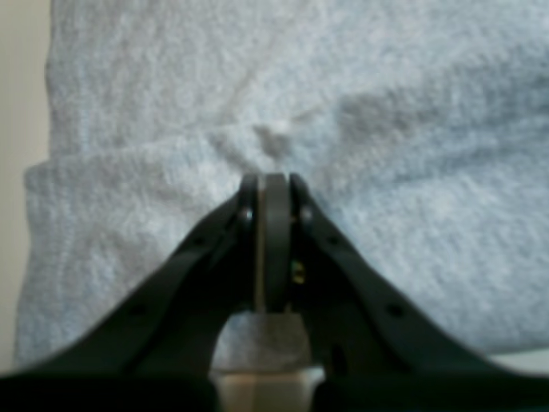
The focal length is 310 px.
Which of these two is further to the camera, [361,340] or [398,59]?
[398,59]

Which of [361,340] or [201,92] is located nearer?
[361,340]

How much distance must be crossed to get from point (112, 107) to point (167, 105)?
1.22 inches

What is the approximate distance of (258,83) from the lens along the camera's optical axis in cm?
12.6

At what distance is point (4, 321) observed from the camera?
142 millimetres

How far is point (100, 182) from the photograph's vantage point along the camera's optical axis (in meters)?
0.125

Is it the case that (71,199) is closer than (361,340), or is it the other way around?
(361,340)

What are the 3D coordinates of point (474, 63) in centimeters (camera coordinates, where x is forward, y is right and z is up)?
(10.0, 6.4, 4.5)

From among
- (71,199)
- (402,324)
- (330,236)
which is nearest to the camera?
(402,324)

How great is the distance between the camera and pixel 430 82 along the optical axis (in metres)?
0.103

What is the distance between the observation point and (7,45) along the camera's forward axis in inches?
6.86

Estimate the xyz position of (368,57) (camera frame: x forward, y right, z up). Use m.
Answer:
(0.117, 0.035, 0.055)

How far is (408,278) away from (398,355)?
0.156 feet

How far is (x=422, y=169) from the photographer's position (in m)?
0.103

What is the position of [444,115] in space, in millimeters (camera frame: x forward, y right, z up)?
(102, 55, 29)

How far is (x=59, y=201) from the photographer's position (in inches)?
5.00

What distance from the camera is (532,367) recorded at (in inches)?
3.26

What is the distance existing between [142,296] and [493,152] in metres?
0.109

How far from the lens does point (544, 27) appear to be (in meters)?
0.097

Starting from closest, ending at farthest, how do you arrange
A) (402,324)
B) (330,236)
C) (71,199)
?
(402,324) → (330,236) → (71,199)

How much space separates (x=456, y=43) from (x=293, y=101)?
0.058m

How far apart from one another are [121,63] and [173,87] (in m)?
0.035
